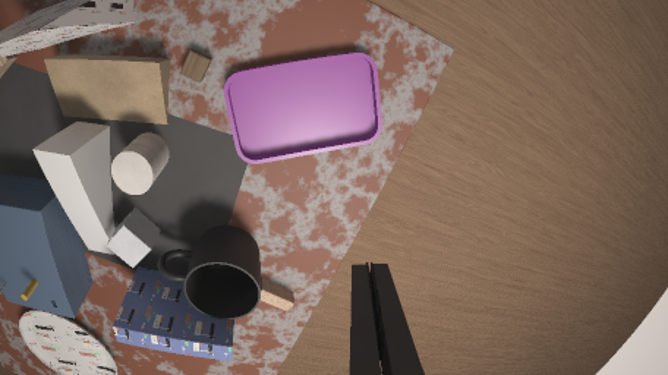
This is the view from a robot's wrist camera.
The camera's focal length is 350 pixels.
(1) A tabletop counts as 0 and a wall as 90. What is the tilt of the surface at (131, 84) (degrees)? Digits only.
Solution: 29
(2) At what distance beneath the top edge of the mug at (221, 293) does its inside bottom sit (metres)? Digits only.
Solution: 0.078
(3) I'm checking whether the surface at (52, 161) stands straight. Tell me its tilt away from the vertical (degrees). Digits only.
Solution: 63
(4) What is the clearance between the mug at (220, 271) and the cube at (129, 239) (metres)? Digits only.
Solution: 0.016
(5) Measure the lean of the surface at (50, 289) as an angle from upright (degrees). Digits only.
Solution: 90
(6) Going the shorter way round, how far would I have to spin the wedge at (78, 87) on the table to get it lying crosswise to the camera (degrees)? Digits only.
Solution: 10
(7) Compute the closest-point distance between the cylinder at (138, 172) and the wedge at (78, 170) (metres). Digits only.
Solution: 0.031
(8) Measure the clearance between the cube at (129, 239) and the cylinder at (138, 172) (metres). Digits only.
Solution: 0.056
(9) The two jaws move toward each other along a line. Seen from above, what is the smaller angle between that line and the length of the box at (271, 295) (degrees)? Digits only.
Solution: 38
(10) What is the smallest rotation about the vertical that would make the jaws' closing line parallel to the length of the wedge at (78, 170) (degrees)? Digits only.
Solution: 76
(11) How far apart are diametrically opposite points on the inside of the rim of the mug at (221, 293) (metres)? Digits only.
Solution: 0.087
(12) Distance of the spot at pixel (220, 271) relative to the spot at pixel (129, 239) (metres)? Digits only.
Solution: 0.137
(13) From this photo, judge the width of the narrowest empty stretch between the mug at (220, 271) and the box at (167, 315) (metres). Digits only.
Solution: 0.007
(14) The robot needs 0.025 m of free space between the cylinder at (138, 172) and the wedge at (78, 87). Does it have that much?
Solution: no
